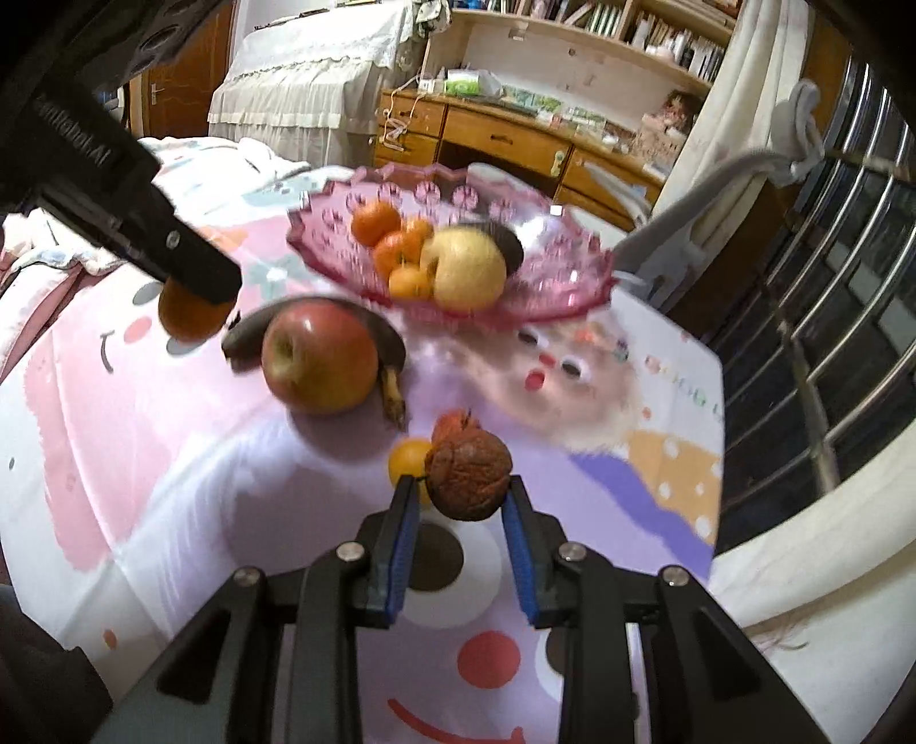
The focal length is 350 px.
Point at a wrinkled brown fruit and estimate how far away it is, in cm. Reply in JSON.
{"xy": [468, 475], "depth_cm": 10.7}
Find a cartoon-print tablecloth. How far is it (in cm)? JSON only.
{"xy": [172, 470], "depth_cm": 15.9}
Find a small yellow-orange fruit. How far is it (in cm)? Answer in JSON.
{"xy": [405, 461], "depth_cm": 17.4}
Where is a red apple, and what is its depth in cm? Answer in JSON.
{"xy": [319, 358], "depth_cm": 16.9}
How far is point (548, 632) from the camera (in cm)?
15.4
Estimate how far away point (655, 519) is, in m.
0.208
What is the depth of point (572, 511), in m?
0.202
